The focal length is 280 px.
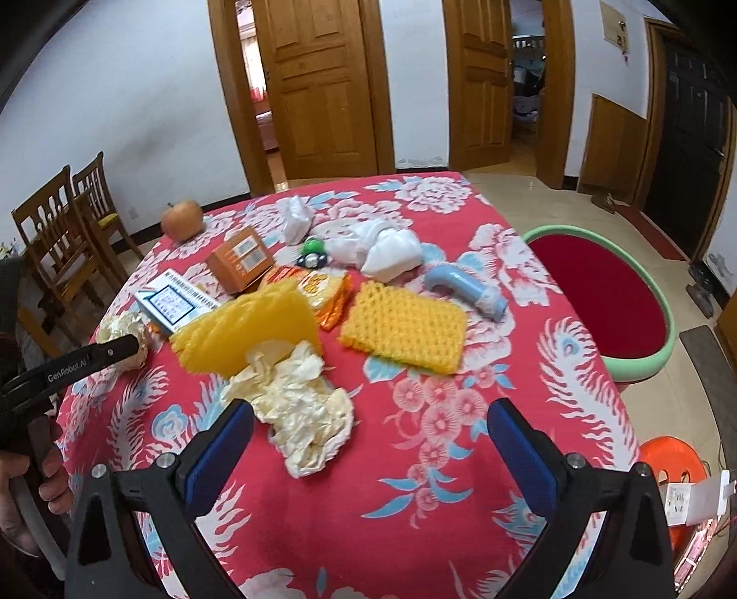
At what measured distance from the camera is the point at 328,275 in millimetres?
222

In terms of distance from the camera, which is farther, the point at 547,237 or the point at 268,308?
the point at 547,237

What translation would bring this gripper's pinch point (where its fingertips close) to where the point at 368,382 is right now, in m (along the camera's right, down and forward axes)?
(-0.002, 0.003, 0.050)

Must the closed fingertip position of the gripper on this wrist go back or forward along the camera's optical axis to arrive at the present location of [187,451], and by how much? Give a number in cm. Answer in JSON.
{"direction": "back", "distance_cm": 6.2}

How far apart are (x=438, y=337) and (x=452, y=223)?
186 millimetres

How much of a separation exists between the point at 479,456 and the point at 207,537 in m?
0.169

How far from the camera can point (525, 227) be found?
131.0cm

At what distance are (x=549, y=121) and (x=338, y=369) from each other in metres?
2.431

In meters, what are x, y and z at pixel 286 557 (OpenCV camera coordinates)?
(-0.044, 0.127, 0.106)

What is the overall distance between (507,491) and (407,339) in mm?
114

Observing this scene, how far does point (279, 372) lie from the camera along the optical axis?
0.464 ft

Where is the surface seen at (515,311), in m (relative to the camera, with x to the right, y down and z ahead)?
(0.118, -0.007, 0.207)

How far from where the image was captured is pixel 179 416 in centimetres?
16.9

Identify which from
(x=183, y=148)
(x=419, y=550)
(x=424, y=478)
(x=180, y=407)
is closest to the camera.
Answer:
(x=419, y=550)

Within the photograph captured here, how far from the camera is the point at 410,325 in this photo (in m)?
0.188

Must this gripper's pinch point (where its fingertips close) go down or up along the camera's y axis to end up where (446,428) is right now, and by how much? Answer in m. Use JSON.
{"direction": "down", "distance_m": 0.026}

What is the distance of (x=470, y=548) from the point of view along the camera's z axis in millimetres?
103

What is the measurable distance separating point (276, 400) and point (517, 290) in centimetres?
20.7

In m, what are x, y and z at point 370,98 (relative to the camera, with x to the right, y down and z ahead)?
(0.008, -1.439, 1.423)

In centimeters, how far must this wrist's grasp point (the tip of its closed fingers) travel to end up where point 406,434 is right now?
4.3

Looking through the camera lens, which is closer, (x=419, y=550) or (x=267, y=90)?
(x=419, y=550)

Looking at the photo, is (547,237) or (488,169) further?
(488,169)

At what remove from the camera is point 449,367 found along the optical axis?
0.167 m

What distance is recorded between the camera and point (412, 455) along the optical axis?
5.67 inches

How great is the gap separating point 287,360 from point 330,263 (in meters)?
0.146

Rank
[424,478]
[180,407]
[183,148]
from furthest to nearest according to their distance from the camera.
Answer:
[183,148], [180,407], [424,478]

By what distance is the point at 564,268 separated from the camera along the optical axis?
35.3cm
